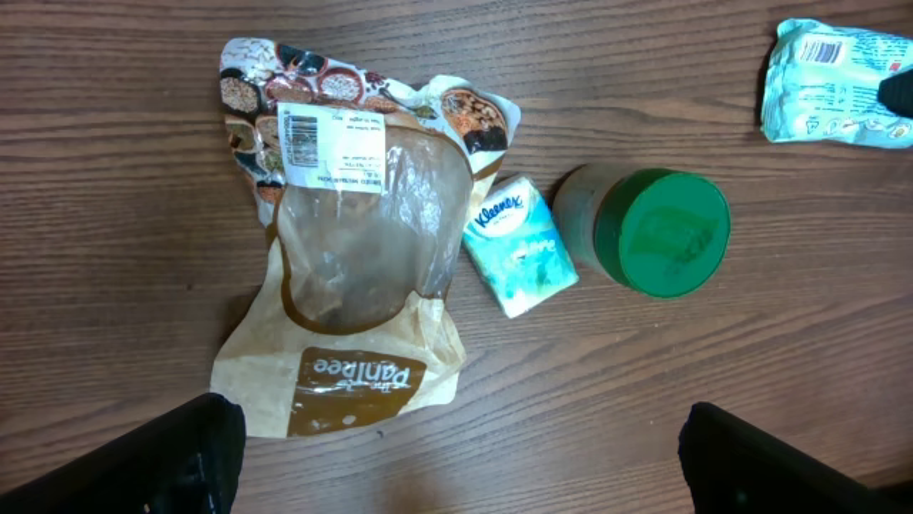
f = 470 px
For my lab report, what is the width of the green-lidded jar at (x=645, y=222)? No need to be exact. Reply in plain English.

Probably around 6 cm.

Can u tell how long the green-lidded jar at (x=645, y=222) is
No need to be exact. Reply in plain English.

9 cm end to end.

Exceeds 2.8 cm in width: the small Kleenex pack at (x=511, y=237)?

Yes

